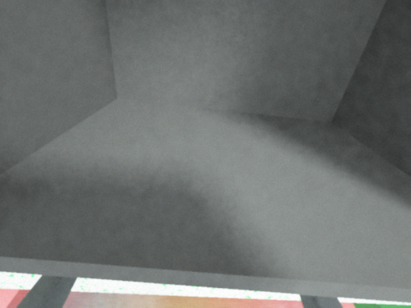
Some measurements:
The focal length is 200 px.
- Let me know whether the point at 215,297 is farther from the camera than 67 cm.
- Nope.
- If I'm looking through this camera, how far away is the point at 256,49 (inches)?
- 3.5 in.
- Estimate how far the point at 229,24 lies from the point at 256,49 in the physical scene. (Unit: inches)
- 0.6 in.
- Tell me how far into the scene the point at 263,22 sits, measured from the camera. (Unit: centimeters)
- 8.5 cm.
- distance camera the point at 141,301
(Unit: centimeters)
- 49.7 cm.
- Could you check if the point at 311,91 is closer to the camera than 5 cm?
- Nope.
